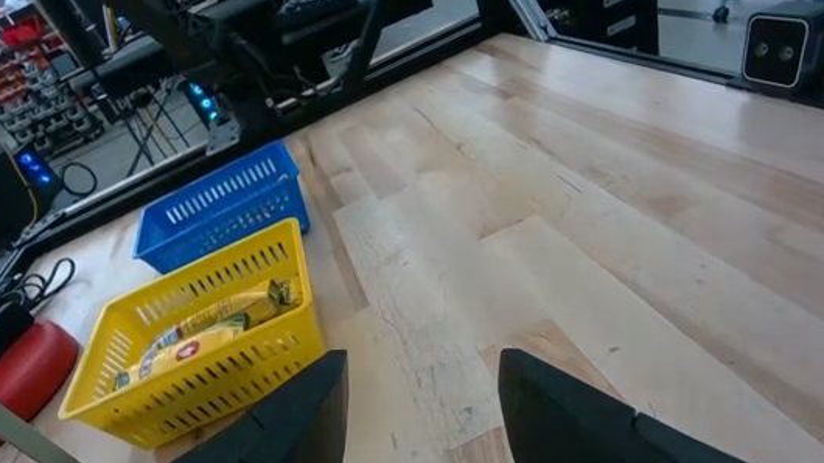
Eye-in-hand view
Prompt: Quick check: fingertips to the blue basket seen at (201, 233), along the approach axis, how far?
Response: 0.304 m.

Prompt: Estimate the distance between the fingertips and the yellow basket seen at (192, 393).
Response: 0.218 m.

Prompt: Should you shift left or right to be lined up with the blue basket seen at (201, 233)?
Response: Left.

